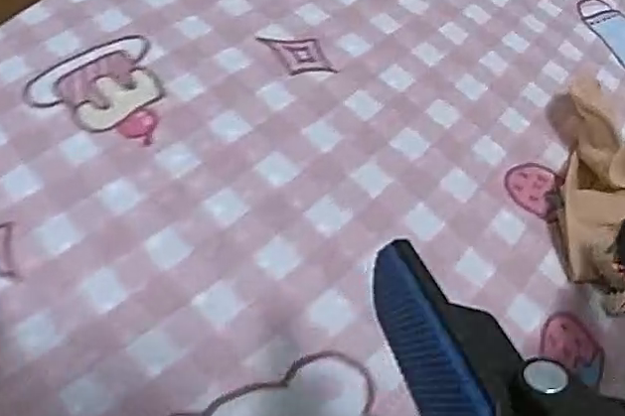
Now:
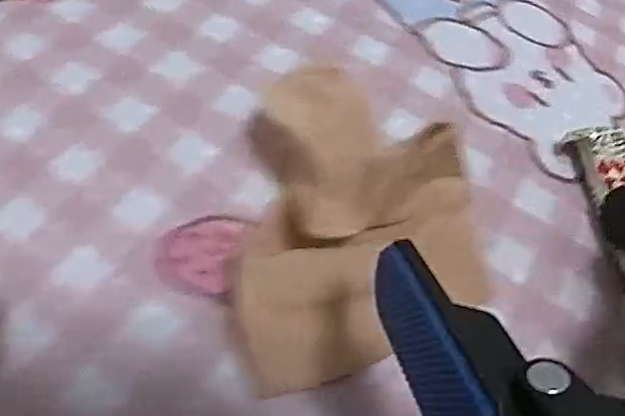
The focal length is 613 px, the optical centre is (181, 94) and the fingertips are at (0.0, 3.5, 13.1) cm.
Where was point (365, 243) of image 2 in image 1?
out of view
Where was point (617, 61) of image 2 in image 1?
out of view
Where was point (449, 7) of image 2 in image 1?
out of view
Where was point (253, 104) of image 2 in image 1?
[547, 97]
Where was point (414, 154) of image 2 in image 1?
out of view
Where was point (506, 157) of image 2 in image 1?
out of view
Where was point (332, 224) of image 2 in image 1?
[616, 178]
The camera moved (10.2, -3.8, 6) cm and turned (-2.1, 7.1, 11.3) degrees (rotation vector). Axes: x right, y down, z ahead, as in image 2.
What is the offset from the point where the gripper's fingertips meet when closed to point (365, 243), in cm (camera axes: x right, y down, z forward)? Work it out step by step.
In image 1: out of view, so can't triangulate
Estimated depth ≈ 14.4 cm
Right of the camera ≈ 4.6 cm
Down from the camera ≈ 3.7 cm
Offset = (right, down, depth) - fingertips = (4.6, 3.7, 14.4) - (0.0, 3.5, 13.1) = (4.6, 0.2, 1.3) cm
Between the fingers? maybe
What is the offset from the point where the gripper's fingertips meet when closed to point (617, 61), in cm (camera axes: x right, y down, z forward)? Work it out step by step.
In image 1: out of view, so can't triangulate
Estimated depth ≈ 20.2 cm
Right of the camera ≈ 17.7 cm
Down from the camera ≈ -1.4 cm
Offset = (right, down, depth) - fingertips = (17.7, -1.4, 20.2) - (0.0, 3.5, 13.1) = (17.7, -4.9, 7.1) cm
Between the fingers? no
